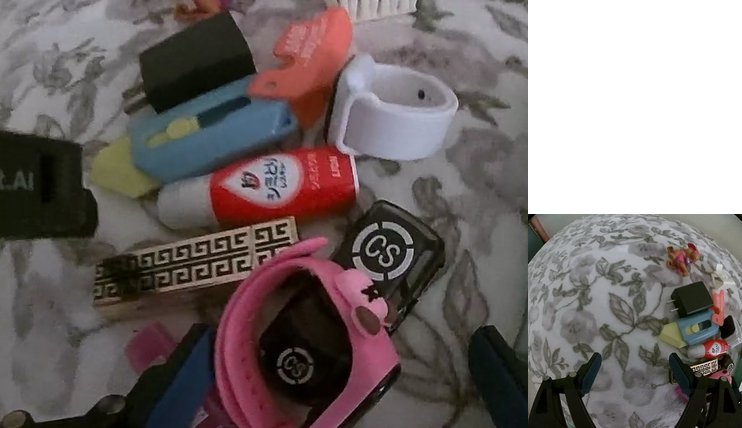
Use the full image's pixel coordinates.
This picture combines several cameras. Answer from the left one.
(1) What's the camera depth reading for the spot at [175, 121]?
Solution: Around 15.5 cm.
(2) I want to know how far the spot at [428, 335] is from the camera.
Solution: Around 11.4 cm.
(3) I need to know which of the spot at [342, 235] and the pink watch at [310, 370] is farther from the camera.
Solution: The spot at [342, 235].
(4) Length of the straight line joining the spot at [178, 188] and the pink watch at [310, 370]?
Solution: Around 8.2 cm.
(5) Looking at this photo, what's the depth of the spot at [194, 72]?
Solution: Around 15.6 cm.
(6) So how far is the spot at [194, 72] from the spot at [175, 121]?
Solution: Around 2.4 cm.
(7) Find out if the spot at [178, 188] is farther than 21 cm from the camera
Write 1 for yes and 0 for no.
Solution: 0
